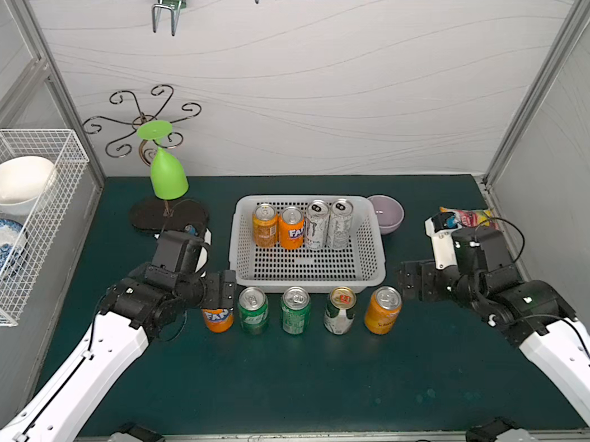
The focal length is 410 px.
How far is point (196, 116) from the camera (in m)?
0.911
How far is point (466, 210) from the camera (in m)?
1.133
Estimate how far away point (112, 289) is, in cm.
55.4
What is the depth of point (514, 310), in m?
0.510
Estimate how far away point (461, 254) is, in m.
0.589
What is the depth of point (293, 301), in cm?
86.0
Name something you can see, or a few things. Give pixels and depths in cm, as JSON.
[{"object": "green gold-top can", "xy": [339, 317], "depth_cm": 86.3}, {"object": "orange yellow drink can", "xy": [384, 304], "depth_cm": 86.5}, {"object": "green can by Fanta", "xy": [296, 300], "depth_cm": 86.3}, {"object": "green soda can", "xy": [253, 301], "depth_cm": 85.7}, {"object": "green plastic wine glass", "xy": [169, 178], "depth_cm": 93.8}, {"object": "black metal cup stand", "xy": [186, 216], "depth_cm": 113.3}]
